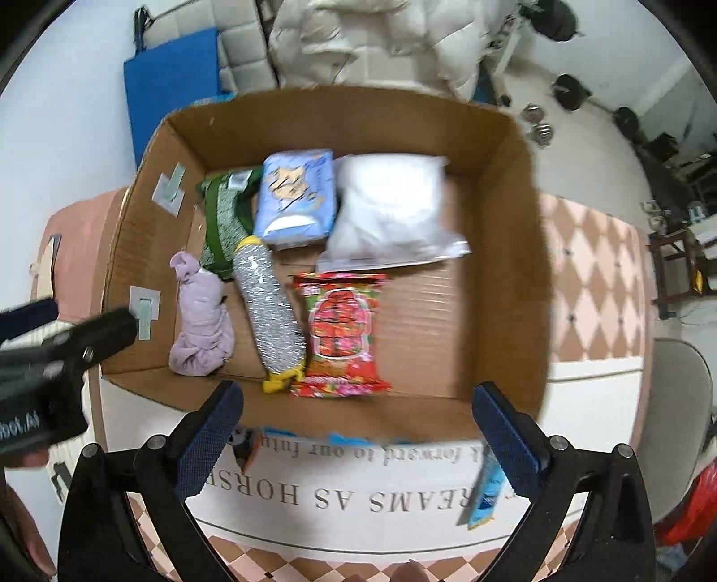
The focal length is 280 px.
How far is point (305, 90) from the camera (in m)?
0.17
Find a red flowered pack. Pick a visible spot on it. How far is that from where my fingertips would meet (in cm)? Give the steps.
Where the fingertips would meet: pixel (359, 380), depth ≈ 12.9 cm
Red flowered pack: pixel (342, 301), depth ≈ 22.6 cm
Forward = object depth − fingertip depth = 22.6 − 12.9 = 9.7 cm
Right of the fingertips ≈ -1.3 cm
Down from the fingertips ≈ -3.8 cm
Straight-line distance = √(forward² + right² + down²) = √(9.7² + (-1.3)² + (-3.8)²) = 10.5 cm
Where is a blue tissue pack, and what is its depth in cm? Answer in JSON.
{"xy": [297, 193], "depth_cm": 23.7}
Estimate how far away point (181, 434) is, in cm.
6.6
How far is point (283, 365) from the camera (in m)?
0.22
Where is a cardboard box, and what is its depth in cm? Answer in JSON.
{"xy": [459, 324], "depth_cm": 25.2}
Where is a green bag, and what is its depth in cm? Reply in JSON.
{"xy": [227, 194], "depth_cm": 21.4}
